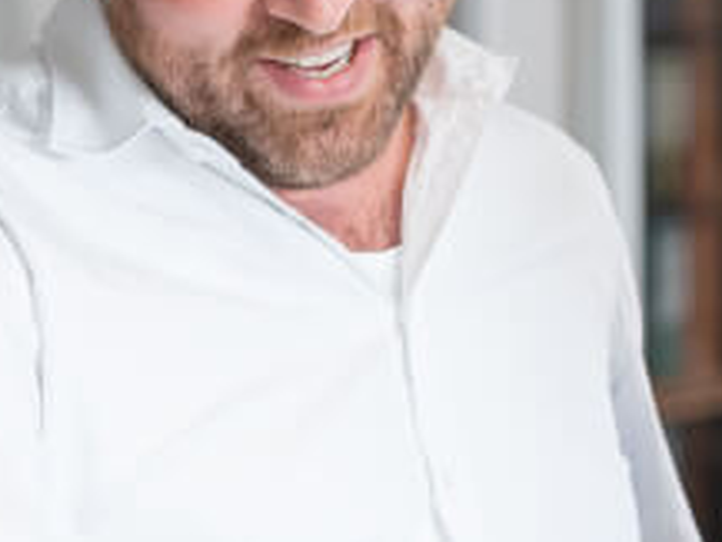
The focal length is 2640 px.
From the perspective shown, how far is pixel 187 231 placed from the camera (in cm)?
148

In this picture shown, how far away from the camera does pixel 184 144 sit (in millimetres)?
1471

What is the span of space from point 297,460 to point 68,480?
124mm

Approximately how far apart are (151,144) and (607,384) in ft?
1.13

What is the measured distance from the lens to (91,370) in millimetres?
1418

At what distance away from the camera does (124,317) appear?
1.44m

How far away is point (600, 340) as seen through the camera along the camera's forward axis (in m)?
1.64

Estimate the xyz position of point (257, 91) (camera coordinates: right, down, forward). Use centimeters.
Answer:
(-5, -10, 144)

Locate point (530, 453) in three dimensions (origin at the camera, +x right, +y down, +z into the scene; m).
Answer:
(0.10, 0.11, 1.54)

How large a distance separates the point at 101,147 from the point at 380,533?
26cm

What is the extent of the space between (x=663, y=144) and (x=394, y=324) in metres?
3.61

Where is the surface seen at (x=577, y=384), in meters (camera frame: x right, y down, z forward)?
(0.13, 0.07, 1.60)

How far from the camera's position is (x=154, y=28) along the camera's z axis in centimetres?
144

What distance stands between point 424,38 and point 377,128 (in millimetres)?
57

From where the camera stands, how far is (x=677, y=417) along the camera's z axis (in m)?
4.82

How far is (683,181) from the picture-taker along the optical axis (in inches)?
202

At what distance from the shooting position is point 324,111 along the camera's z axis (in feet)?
4.73

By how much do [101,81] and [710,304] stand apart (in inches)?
150
